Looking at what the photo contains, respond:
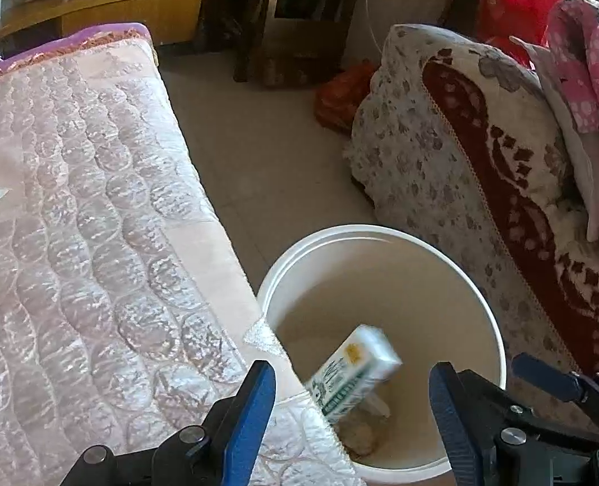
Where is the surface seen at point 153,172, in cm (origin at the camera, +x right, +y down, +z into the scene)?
(-11.5, -5.7, 25.1)

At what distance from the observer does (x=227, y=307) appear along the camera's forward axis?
0.635ft

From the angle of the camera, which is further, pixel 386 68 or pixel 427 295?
pixel 386 68

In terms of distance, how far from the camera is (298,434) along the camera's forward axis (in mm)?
155

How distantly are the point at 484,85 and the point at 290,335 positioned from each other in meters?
0.551

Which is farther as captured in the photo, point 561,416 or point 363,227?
point 561,416

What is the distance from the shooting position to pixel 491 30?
67.2 centimetres

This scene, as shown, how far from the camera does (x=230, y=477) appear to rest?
65 millimetres

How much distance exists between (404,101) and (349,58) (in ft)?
2.699

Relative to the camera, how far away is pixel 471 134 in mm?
555

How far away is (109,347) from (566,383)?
279mm

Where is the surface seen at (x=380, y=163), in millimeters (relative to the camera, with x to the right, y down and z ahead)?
(203, -208, 861)

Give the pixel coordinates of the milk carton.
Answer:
(356, 373)

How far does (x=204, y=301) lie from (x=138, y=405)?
0.070 meters

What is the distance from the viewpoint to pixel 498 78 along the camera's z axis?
1.689 ft

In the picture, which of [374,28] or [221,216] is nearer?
[221,216]

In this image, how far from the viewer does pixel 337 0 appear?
1.181 metres

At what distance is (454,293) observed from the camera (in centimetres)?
37.3
